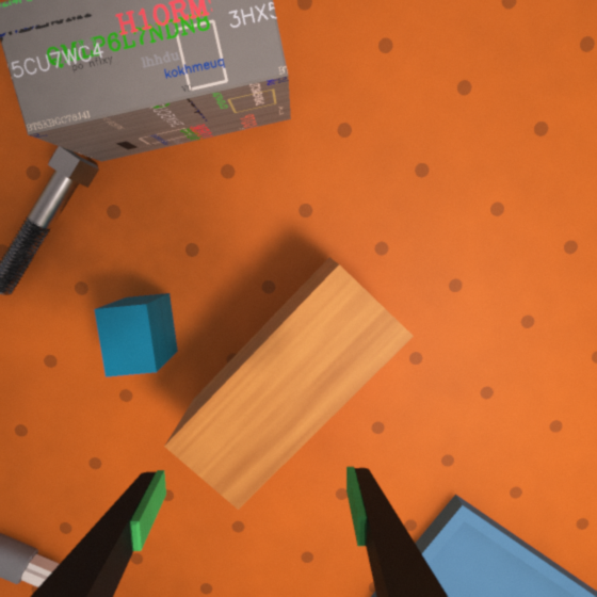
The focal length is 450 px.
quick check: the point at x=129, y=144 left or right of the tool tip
left
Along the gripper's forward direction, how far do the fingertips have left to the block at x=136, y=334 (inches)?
3.4
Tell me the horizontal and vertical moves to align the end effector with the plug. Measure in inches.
left: 5.3 / down: 4.5
